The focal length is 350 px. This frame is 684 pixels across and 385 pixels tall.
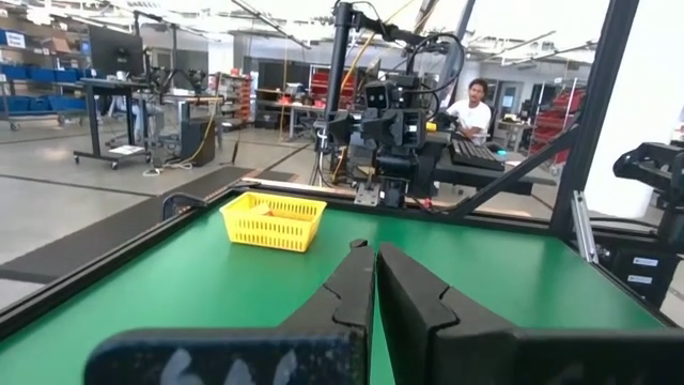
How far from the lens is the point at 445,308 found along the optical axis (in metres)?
0.064

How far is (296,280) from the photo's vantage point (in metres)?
0.501

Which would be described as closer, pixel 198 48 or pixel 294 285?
pixel 294 285

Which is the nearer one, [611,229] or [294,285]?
[294,285]

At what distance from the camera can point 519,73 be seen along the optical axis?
4.275 meters

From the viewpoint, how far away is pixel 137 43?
13.236 feet

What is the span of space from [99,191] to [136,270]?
266.4cm

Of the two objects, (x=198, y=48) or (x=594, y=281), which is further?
(x=198, y=48)

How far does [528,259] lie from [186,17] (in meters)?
5.216

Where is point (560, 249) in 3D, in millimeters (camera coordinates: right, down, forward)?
(431, 108, 687)

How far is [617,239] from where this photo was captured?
728 millimetres

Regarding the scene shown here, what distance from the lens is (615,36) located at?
604 millimetres

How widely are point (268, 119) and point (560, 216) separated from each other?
4560 millimetres

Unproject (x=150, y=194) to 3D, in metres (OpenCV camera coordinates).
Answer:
(-1.509, -0.012, 2.662)

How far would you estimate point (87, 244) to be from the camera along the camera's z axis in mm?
1947

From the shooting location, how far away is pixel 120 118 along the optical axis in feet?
13.795

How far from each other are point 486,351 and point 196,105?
4.487m

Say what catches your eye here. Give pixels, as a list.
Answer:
- yellow tray (273,220)
